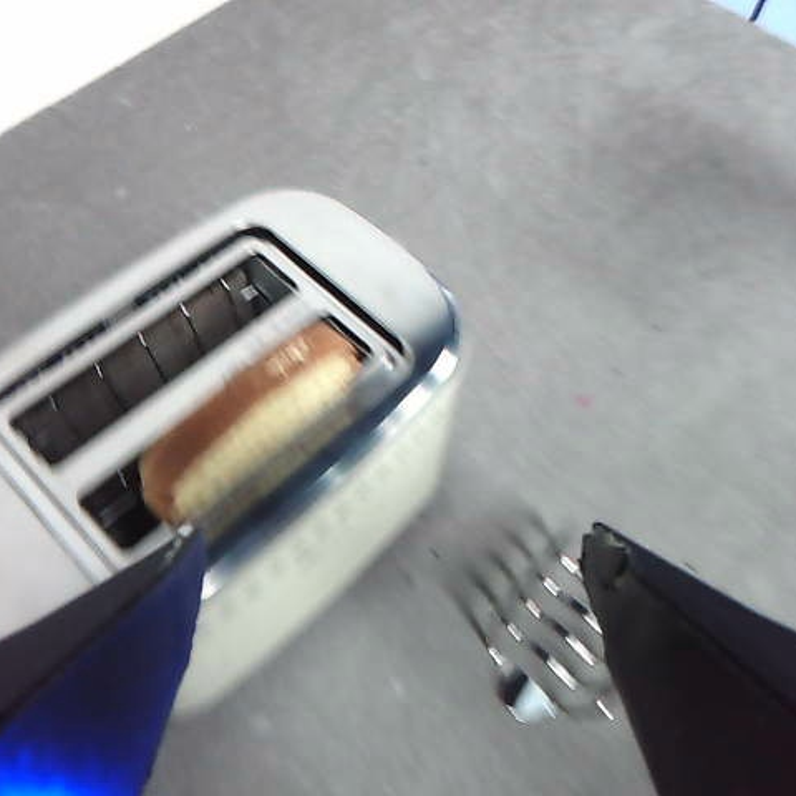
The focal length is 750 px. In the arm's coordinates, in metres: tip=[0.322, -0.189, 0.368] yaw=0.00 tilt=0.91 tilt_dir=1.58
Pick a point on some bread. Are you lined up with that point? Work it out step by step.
Bread: at (252, 435)
Spot straight below the gripper: (405, 769)
Gap right in the image ≈ -0.060 m
Gap up in the image ≈ 0.101 m
Image right, in the arm's axes = (cos(yaw), sin(yaw)) = (cos(0.00), sin(0.00)) = (1.000, 0.000)
Image up, in the arm's axes = (-sin(yaw), cos(yaw)) = (0.000, 1.000)
Move = gap right · image right + gap up · image up = -0.060 · (1.000, 0.000) + 0.101 · (0.000, 1.000) = (-0.060, 0.101) m
Target = tip + move = (0.322, -0.189) + (-0.060, 0.101) = (0.262, -0.088) m
Length of the move = √((-0.060)² + 0.101²) = 0.117 m
Lined up (within 0.02 m)? 0.117 ≥ 0.02, so no
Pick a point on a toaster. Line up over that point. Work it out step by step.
Toaster: at (352, 481)
Spot straight below the gripper: (405, 769)
Gap right in the image ≈ -0.022 m
Gap up in the image ≈ 0.099 m
Image right, in the arm's axes = (cos(yaw), sin(yaw)) = (cos(0.00), sin(0.00)) = (1.000, 0.000)
Image up, in the arm's axes = (-sin(yaw), cos(yaw)) = (0.000, 1.000)
Move = gap right · image right + gap up · image up = -0.022 · (1.000, 0.000) + 0.099 · (0.000, 1.000) = (-0.022, 0.099) m
Target = tip + move = (0.322, -0.189) + (-0.022, 0.099) = (0.300, -0.090) m
Length of the move = √((-0.022)² + 0.099²) = 0.101 m
Lined up before the move (within 0.02 m)? 0.101 ≥ 0.02, so no
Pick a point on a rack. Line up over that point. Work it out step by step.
Rack: at (541, 630)
Spot straight below the gripper: (405, 769)
Gap right in the image ≈ 0.085 m
Gap up in the image ≈ 0.077 m
Image right, in the arm's axes = (cos(yaw), sin(yaw)) = (cos(0.00), sin(0.00)) = (1.000, 0.000)
Image up, in the arm's axes = (-sin(yaw), cos(yaw)) = (0.000, 1.000)
Move = gap right · image right + gap up · image up = 0.085 · (1.000, 0.000) + 0.077 · (0.000, 1.000) = (0.085, 0.077) m
Target = tip + move = (0.322, -0.189) + (0.085, 0.077) = (0.407, -0.112) m
Length of the move = √(0.085² + 0.077²) = 0.115 m
Lined up before the move (within 0.02 m)? 0.115 ≥ 0.02, so no
